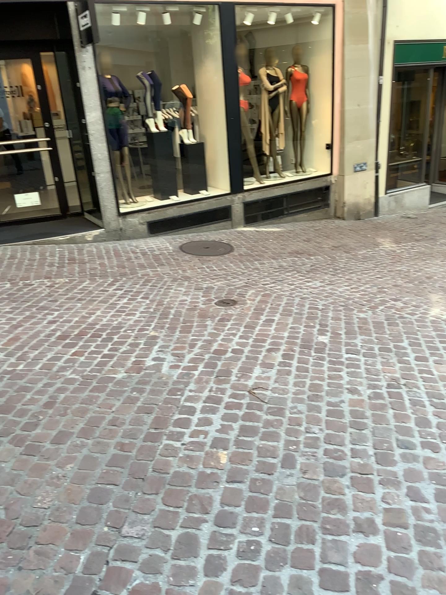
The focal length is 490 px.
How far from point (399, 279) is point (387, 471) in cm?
310

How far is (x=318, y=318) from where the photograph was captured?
3.82m

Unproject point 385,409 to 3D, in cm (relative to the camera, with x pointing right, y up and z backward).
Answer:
(84, -59, -255)

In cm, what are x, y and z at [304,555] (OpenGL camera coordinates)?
(28, -90, -172)

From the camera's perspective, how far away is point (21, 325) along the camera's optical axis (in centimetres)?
373

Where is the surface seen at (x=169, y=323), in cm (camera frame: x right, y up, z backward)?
(-41, -21, -374)

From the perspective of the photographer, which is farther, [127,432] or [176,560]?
[127,432]

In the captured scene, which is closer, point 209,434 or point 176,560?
point 176,560

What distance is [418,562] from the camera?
1.68 metres

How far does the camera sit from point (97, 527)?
6.15 feet

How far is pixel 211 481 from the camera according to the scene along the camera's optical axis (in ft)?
6.78

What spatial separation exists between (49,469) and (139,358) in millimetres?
1080

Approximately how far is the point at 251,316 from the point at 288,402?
1.32 m

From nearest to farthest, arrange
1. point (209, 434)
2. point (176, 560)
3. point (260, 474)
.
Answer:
1. point (176, 560)
2. point (260, 474)
3. point (209, 434)

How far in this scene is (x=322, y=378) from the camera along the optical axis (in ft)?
9.41

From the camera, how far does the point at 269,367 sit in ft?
9.90

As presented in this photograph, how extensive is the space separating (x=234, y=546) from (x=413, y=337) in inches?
87.3

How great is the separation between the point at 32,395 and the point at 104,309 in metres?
1.42

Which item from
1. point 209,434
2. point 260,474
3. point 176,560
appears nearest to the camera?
point 176,560

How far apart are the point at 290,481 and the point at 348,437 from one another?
1.40 feet

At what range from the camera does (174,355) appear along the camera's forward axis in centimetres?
318

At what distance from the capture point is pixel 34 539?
6.04ft
